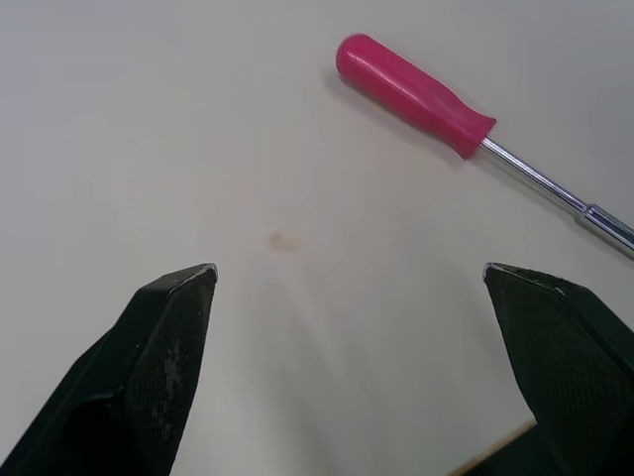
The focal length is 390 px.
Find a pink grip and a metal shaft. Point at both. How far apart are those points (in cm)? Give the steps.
Pink grip: pixel (367, 63), depth: about 19.2 cm
Metal shaft: pixel (590, 215), depth: about 17.8 cm
Gap in the image plane: about 12.7 cm
Depth gap = 19.2 - 17.8 = 1.4 cm
Distance = sqrt(gap in the image plane^2 + depth gap^2) = sqrt(12.7^2 + 1.4^2) = 12.8 cm
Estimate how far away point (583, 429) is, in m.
0.065
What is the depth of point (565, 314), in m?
0.070
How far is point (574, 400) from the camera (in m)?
0.067
